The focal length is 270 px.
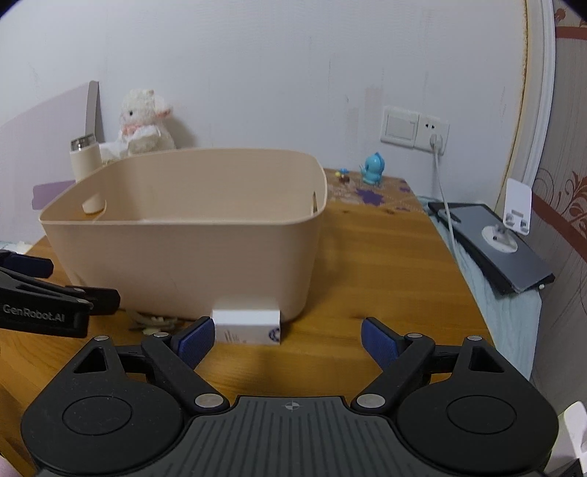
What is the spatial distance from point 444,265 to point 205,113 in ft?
2.001

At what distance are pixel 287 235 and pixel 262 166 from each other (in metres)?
0.196

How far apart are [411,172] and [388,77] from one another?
245mm

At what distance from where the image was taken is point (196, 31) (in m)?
0.451

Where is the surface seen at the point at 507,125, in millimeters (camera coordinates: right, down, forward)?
(568, -350, 490)

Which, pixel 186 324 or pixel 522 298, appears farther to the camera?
pixel 522 298

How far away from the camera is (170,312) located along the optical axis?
0.235 metres

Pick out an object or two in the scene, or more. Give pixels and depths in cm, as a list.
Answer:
- desk [367,264]: 34.0 cm
- white box [247,327]: 21.9 cm

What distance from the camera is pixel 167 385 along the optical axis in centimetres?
6.5

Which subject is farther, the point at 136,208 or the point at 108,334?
the point at 136,208

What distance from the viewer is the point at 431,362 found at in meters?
0.083

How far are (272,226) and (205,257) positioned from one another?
5.5 centimetres

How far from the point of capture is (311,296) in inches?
11.46

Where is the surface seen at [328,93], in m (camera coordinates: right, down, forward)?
(0.081, -0.371, 0.533)

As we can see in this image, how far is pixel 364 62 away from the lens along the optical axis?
480 mm

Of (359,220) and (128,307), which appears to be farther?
(359,220)

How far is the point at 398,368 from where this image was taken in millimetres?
72

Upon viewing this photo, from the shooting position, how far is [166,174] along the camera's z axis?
1.146ft
